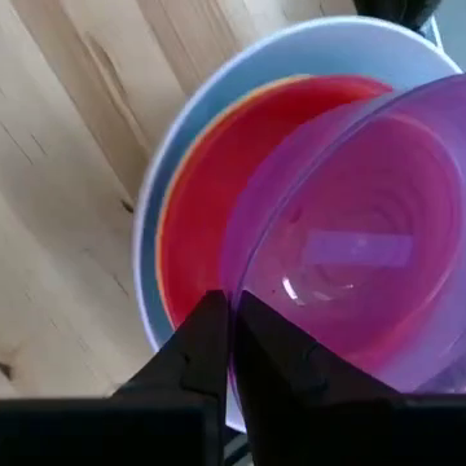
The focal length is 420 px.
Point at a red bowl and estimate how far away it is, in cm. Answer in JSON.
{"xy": [234, 143], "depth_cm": 13.2}
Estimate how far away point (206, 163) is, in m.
0.131
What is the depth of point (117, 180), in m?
0.186
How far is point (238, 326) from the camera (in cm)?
8.8
